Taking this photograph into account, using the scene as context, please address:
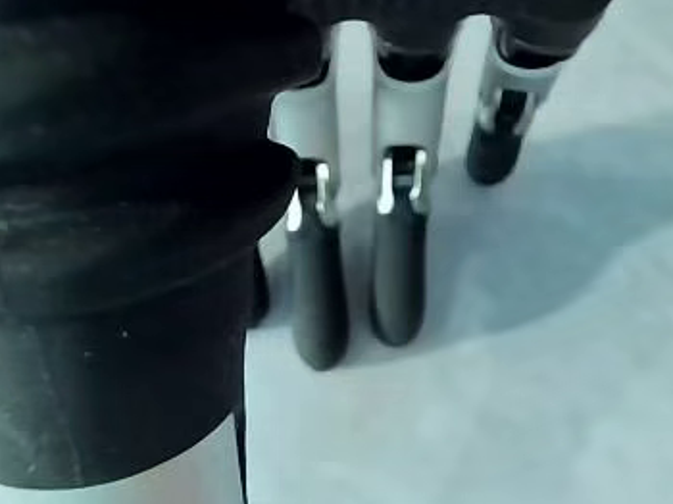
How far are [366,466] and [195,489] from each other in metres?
0.089

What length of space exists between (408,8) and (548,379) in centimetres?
11.8

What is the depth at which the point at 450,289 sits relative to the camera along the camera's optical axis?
173 millimetres

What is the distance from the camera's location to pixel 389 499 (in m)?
0.156

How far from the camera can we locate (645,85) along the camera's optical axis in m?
0.199

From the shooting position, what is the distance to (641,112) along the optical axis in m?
0.195

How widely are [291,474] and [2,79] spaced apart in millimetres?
132

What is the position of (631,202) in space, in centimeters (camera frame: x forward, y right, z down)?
(18.5, 9.7, -1.6)

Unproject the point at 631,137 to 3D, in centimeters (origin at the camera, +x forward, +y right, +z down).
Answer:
(19.2, 10.1, -3.9)

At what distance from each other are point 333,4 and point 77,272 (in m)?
0.056

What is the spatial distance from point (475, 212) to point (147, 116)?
5.56 inches

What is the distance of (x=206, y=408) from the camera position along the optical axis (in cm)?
7.1

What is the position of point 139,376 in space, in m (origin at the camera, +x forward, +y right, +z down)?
(0.063, -0.021, 0.013)

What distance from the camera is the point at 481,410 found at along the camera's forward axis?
163mm

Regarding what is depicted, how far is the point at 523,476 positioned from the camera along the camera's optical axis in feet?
0.522

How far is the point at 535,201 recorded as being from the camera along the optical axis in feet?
0.600

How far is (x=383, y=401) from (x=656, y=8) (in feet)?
0.581

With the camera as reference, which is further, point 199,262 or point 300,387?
point 300,387

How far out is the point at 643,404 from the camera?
0.546 ft

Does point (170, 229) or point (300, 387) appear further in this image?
point (300, 387)

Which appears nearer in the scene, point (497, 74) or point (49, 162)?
point (49, 162)
